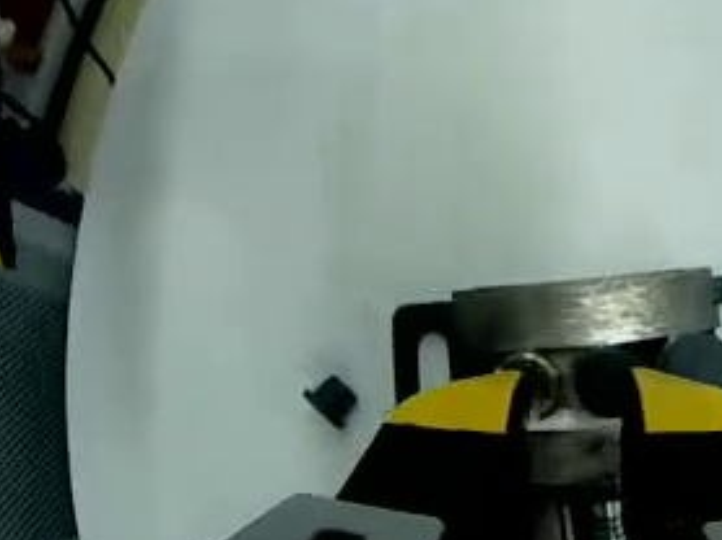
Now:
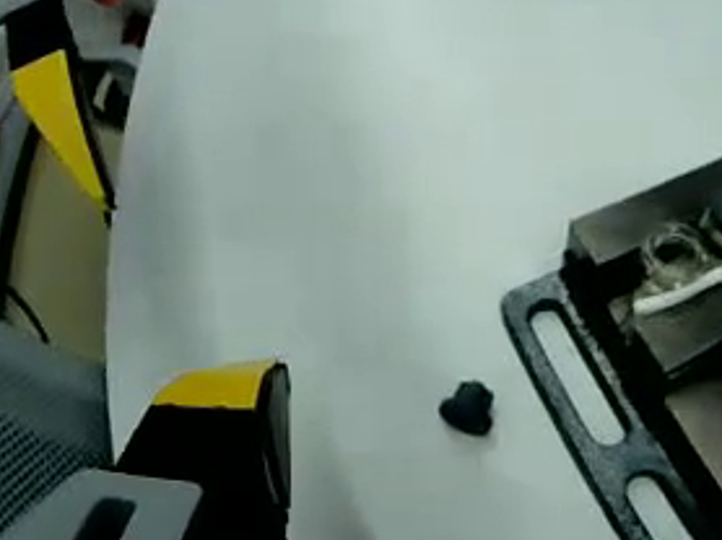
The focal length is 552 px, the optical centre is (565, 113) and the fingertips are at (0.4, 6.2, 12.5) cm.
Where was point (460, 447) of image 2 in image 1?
[314, 430]
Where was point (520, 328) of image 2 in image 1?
[405, 345]
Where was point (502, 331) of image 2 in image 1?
[389, 338]
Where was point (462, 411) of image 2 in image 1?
[323, 402]
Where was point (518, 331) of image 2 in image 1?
[401, 346]
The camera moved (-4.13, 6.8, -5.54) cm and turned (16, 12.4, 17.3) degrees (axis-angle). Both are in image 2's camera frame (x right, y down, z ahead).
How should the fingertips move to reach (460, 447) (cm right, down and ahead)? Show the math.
Same point in image 1: (314, 430)
Lens distortion: too large to triangulate
Estimated depth ≈ 16.1 cm
Right of the camera ≈ -3.5 cm
Down from the camera ≈ 11.4 cm
From the fingertips = (right, down, depth) - fingertips = (-3.5, 11.4, 16.1) - (0.4, 6.2, 12.5) = (-3.9, 5.2, 3.6) cm
Between the fingers? no
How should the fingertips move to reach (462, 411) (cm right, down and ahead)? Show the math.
Same point in image 1: (323, 402)
Lens distortion: too large to triangulate
Estimated depth ≈ 16.1 cm
Right of the camera ≈ -3.4 cm
Down from the camera ≈ 9.8 cm
From the fingertips = (right, down, depth) - fingertips = (-3.4, 9.8, 16.1) - (0.4, 6.2, 12.5) = (-3.8, 3.6, 3.6) cm
Between the fingers? no
